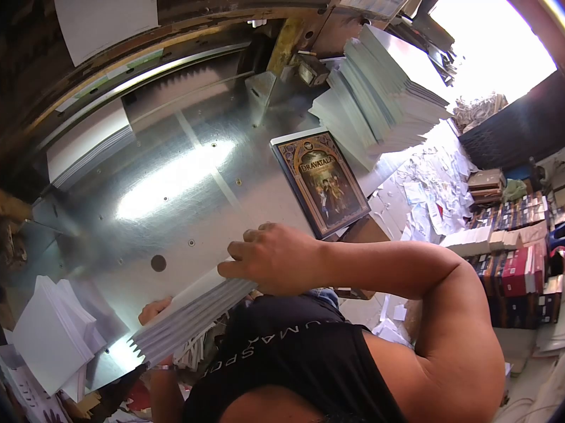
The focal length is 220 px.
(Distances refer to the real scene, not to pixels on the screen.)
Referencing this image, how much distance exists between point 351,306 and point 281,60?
130.3 centimetres

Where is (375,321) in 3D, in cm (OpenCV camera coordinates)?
(65.3, 77.8, 130.4)

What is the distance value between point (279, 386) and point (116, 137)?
0.668m

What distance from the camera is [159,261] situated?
1.506 feet

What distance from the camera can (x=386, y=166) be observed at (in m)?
0.728

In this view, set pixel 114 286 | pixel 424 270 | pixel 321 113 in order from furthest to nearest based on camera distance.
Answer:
pixel 321 113, pixel 114 286, pixel 424 270

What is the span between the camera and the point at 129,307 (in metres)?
0.402

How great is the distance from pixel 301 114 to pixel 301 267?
1.923 ft

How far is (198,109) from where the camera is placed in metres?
0.573

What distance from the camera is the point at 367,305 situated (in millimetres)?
1287

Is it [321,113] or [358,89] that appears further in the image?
[321,113]

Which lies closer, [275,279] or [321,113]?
[275,279]

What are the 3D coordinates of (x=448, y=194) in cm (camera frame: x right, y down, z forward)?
(174.3, -18.0, 180.4)

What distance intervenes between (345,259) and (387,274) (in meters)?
0.061

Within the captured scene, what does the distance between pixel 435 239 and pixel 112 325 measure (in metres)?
2.200

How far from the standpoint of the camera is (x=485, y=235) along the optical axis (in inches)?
43.50

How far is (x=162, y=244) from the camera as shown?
1.553 feet

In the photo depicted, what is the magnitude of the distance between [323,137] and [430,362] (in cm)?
64.7

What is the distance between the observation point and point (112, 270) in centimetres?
41.2

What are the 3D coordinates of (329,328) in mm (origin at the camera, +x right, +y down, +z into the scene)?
(56, 141, 233)

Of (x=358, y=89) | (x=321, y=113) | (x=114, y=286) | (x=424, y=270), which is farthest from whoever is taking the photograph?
(x=321, y=113)

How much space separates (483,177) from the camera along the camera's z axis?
1.677 metres
